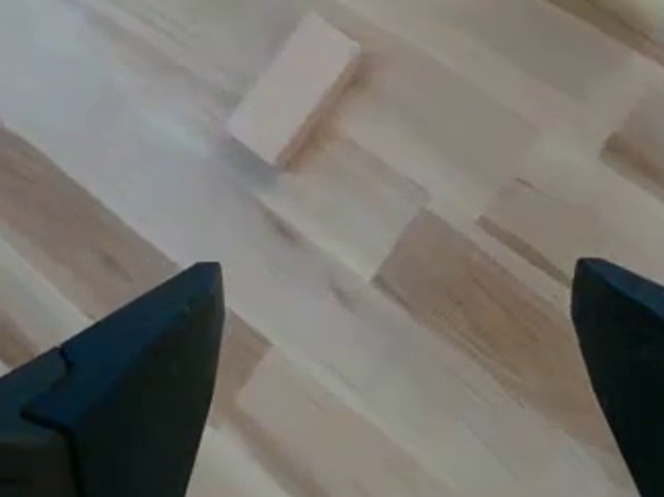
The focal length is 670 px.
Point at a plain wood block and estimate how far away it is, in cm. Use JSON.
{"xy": [295, 91], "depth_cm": 27.5}
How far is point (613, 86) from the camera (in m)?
0.259
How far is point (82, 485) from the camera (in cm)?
6.2
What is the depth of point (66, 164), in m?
0.313
